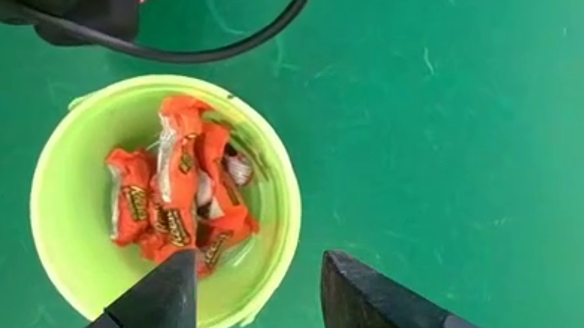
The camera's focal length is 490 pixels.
Question: Range to point <105, 35>?
1) 176 millimeters
2) 291 millimeters
3) 480 millimeters
Answer: 2

Question: How far away does point <336, 181> sit from the point where this was shot?
1) 235 millimeters
2) 379 millimeters
Answer: 2

Question: How far into the scene is point <254, 5>, counting from the camera?
1) 382 millimeters
2) 240 millimeters
Answer: 1

Question: How far is point <27, 93> from where the picture was taken?
1) 219 millimeters
2) 367 millimeters
Answer: 2

Question: Give the depth of point <390, 188> relative to the camera.
1) 1037 millimeters
2) 381 millimeters
3) 629 millimeters
Answer: 2

Question: Estimate how far from the lens point <395, 128> is.
1) 201 millimeters
2) 383 millimeters
3) 1399 millimeters
4) 732 millimeters
Answer: 2

Question: Along the viewing direction, how far away is point <569, 128>?
1) 391 millimeters
2) 726 millimeters
Answer: 1

Question: Give me the direct distance from point <105, 35> to point <390, 188>.
1) 149 millimeters
2) 63 millimeters
3) 97 millimeters
4) 230 millimeters
Answer: 4

